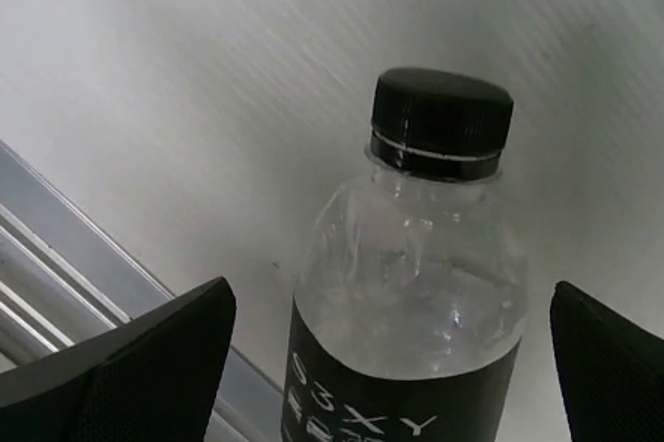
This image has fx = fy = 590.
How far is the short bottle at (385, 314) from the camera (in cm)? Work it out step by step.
Real size ≈ 5.7 cm
Opposite edges: (295, 291), (515, 347)
Apparent size = √((515 - 295)² + (347 - 291)²) = 227 px
Depth = focal length · real size / apparent size = 590 · 5.7 / 227 = 14.8 cm
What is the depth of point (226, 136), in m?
0.174
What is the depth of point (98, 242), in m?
0.195
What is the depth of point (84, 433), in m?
0.085
